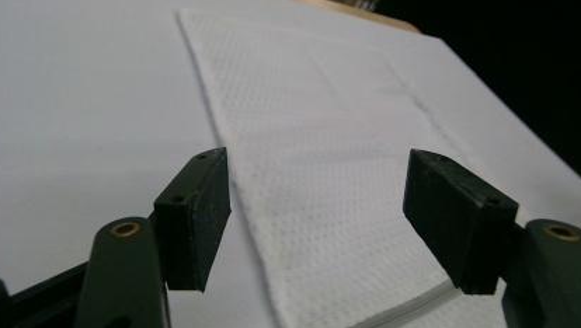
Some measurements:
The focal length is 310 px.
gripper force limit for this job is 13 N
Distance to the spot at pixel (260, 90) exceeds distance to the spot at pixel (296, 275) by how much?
0.093 m

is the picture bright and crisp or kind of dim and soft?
it's fairly dim and a bit soft, with muted greyish tones.

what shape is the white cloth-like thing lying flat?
it looks roughly rectangular, with fairly straight edges.

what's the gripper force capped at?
13 N

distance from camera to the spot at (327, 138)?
0.264 m

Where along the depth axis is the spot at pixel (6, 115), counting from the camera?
0.162 m

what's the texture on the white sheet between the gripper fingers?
small dimpled, waffle-like dots

